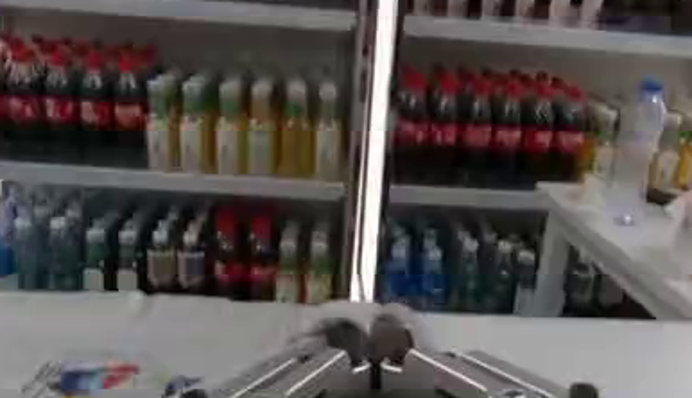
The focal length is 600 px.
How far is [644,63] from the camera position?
1.610m

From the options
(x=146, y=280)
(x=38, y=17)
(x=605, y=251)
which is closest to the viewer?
(x=605, y=251)

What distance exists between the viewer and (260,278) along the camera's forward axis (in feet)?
4.400

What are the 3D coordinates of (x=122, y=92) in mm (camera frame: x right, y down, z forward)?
(-469, -223, 1256)

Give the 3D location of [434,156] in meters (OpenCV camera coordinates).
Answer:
(0.198, -0.093, 1.322)

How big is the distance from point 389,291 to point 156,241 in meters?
0.536

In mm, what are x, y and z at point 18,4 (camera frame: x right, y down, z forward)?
(-660, -392, 1207)

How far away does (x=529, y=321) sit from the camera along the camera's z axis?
58.2 centimetres

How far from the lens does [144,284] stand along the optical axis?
1355 mm

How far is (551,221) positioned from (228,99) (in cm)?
70.9

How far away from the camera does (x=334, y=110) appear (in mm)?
1279

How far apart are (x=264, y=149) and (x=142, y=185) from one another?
271 millimetres

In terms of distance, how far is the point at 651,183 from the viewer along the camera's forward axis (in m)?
1.332

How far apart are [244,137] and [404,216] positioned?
1.561 ft

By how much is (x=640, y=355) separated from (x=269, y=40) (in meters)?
1.265

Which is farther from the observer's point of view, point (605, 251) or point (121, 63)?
point (121, 63)

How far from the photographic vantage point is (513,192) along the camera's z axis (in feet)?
4.327

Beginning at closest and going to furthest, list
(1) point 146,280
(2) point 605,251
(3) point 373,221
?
(2) point 605,251 → (3) point 373,221 → (1) point 146,280

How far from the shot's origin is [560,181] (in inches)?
52.86

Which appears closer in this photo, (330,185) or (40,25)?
(330,185)

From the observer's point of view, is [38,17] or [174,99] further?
[38,17]

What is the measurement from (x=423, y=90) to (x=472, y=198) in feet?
0.849

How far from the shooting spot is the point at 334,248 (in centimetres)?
139.2
